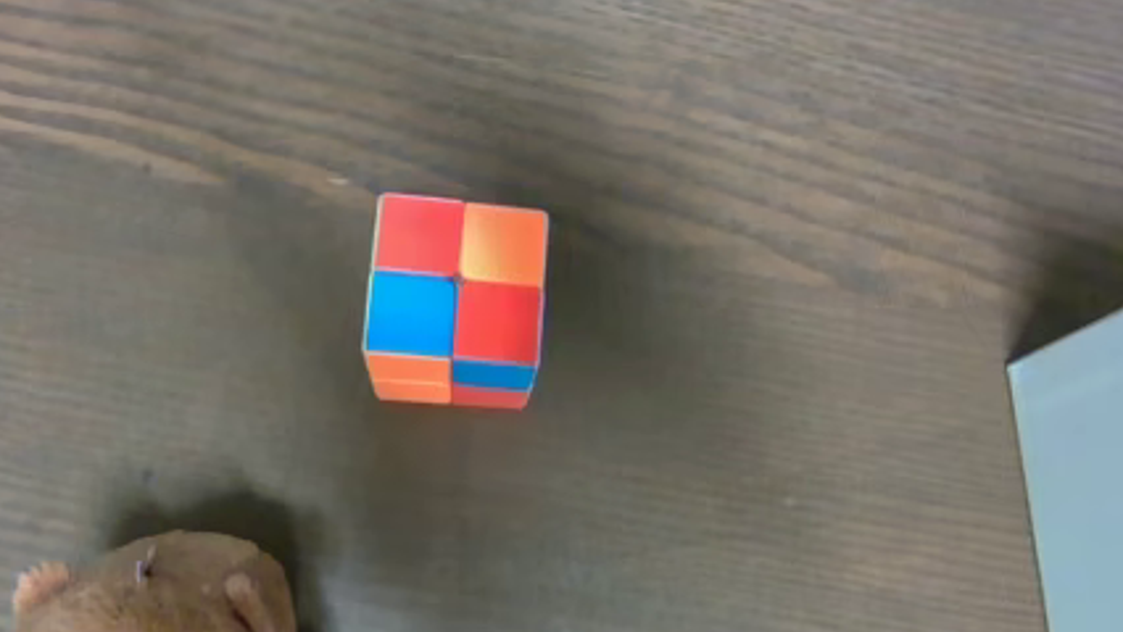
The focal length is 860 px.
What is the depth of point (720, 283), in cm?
31.0
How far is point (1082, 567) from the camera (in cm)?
27.9
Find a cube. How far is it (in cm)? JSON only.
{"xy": [452, 330], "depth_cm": 24.1}
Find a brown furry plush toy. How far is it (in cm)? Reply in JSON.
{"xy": [159, 628], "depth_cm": 19.5}
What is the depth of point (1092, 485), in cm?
27.2
